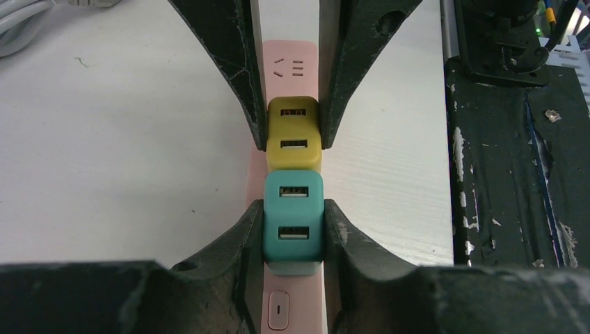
If you spun the picture half a turn, which of the yellow plug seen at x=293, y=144 or the pink socket strip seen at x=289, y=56 would sit higher in the frame?
the yellow plug

Rotating the picture 90 degrees counterclockwise, which would sit farther right, the pink socket strip or the yellow plug?
the yellow plug

Sorting objects by depth in ascending order, with depth measured from the camera, which comes last, the yellow plug or the pink socket strip?
the pink socket strip

With focus locked on the pink socket strip, does the yellow plug sit in front of the focus or behind the focus?
in front of the focus

